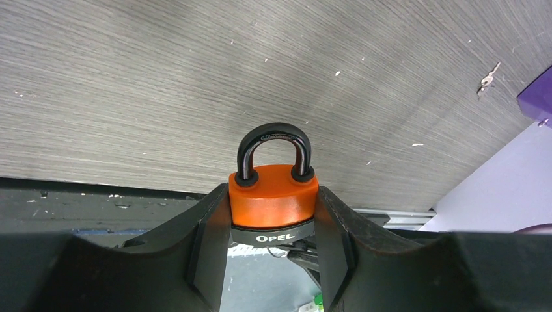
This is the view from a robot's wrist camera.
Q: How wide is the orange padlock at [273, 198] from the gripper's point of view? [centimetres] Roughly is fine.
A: 4 cm
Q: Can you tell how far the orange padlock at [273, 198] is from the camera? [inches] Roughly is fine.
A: 5 in
